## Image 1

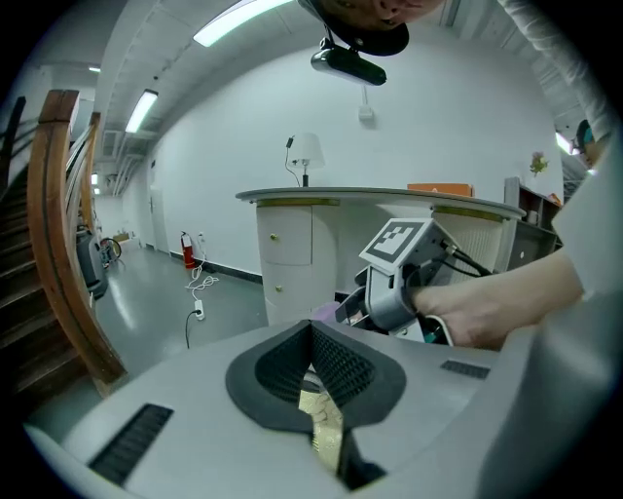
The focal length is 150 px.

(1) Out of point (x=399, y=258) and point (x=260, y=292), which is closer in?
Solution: point (x=399, y=258)
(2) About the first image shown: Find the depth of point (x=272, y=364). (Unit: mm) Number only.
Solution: 63
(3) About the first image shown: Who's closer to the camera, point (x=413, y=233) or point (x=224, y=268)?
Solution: point (x=413, y=233)
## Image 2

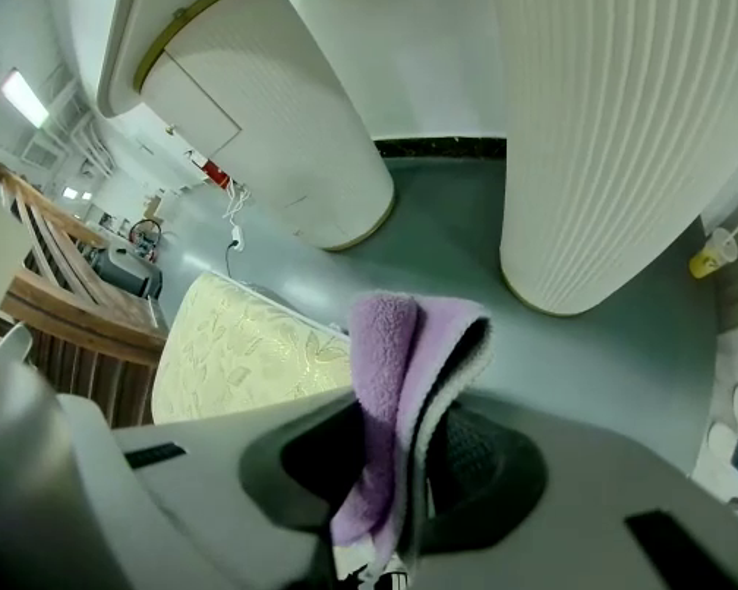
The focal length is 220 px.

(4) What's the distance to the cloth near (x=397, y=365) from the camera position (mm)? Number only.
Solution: 82
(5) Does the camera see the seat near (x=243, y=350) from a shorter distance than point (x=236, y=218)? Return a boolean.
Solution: true
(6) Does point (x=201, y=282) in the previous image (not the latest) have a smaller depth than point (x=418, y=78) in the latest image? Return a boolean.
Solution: false
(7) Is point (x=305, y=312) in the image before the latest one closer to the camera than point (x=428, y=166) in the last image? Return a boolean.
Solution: true
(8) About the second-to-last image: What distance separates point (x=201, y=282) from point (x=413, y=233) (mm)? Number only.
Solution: 1733
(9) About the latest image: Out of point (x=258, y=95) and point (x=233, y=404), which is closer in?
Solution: point (x=233, y=404)
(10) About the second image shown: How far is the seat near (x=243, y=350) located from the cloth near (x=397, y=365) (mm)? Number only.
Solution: 143
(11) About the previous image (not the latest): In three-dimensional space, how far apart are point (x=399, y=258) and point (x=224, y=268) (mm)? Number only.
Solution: 1727
